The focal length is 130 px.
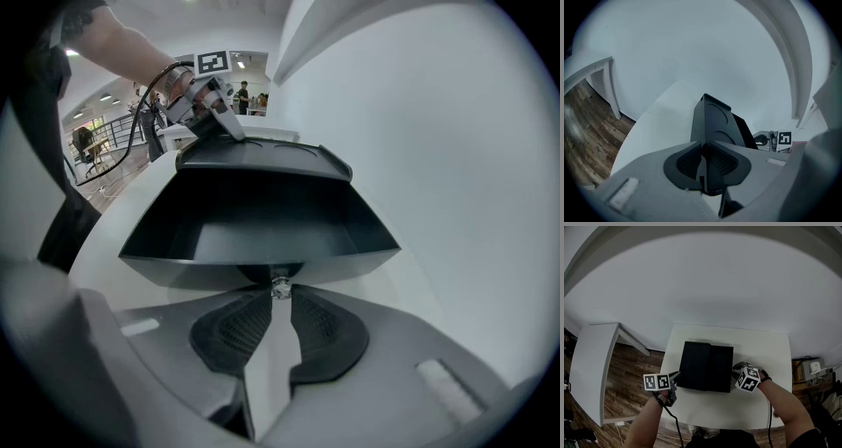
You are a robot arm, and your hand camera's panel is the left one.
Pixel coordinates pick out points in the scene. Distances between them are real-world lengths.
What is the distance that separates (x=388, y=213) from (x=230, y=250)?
1.040ft

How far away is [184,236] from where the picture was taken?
0.147 m

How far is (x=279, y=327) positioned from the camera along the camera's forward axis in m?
0.102

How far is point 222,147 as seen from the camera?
0.182 metres

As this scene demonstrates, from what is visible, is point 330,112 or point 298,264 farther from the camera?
point 330,112

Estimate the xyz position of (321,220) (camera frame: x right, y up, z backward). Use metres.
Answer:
(0.063, 0.000, -0.200)

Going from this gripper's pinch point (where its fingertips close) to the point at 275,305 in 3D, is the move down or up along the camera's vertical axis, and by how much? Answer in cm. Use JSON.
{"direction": "down", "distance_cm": 3.0}

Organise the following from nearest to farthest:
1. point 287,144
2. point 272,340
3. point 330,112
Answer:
point 272,340, point 287,144, point 330,112

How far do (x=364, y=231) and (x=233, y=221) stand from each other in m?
0.180

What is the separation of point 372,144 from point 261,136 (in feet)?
2.455

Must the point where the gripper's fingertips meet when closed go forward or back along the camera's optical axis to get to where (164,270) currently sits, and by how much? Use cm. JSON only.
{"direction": "back", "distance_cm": 2.6}

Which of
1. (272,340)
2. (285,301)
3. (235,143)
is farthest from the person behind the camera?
(235,143)

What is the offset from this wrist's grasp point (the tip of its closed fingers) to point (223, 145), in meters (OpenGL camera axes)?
(-0.087, 0.175, -0.082)

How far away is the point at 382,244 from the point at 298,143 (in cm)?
23.5

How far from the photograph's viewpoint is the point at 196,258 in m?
0.131

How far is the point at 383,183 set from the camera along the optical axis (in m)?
0.256

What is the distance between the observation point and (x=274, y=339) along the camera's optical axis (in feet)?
0.308

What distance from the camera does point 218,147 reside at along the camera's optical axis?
0.181 m

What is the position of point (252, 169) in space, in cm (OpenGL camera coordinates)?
(-3.4, 6.1, -14.9)

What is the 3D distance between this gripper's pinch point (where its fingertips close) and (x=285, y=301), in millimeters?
35

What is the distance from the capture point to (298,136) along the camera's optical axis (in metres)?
0.861

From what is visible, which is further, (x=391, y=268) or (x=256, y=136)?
(x=256, y=136)

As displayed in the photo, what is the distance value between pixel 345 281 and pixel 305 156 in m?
0.190

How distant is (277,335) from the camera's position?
97 millimetres

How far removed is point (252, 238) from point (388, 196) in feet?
0.977

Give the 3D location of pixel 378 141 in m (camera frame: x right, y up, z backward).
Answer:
(0.239, 0.195, -0.252)
